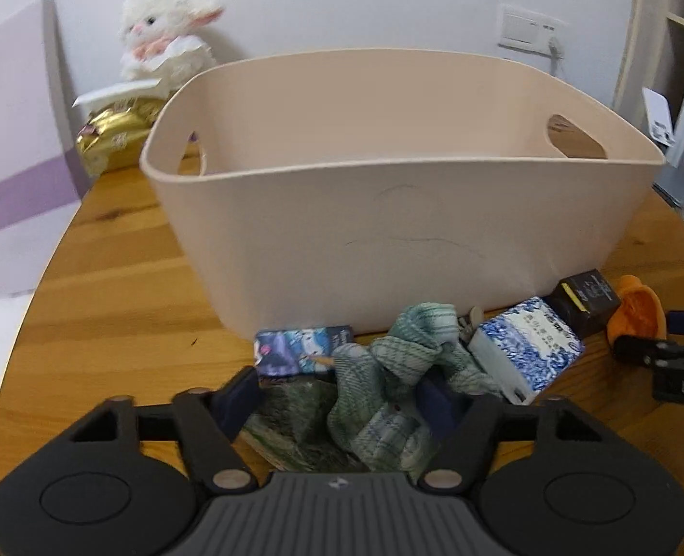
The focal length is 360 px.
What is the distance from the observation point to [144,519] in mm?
43

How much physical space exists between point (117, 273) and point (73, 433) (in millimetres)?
215

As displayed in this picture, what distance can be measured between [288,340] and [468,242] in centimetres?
9.8

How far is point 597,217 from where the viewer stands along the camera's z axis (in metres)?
0.161

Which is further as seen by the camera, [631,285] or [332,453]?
[631,285]

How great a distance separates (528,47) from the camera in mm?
534

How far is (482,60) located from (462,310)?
0.784 feet

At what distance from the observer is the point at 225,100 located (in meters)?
0.248

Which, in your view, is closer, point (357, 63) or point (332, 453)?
point (332, 453)

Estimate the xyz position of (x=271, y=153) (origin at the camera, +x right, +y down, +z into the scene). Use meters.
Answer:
(-0.062, -0.109, 0.299)

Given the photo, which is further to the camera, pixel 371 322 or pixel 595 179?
pixel 371 322

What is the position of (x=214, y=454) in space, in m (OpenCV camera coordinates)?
(-0.027, 0.037, 0.066)

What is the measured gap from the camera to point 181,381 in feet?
0.607

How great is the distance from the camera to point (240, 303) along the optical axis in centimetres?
16.2

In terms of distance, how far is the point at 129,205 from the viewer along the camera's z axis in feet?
1.025

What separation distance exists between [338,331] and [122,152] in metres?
0.357

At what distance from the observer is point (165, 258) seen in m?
0.255

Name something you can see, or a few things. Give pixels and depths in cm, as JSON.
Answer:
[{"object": "green cloth", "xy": [386, 383], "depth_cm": 14.0}]
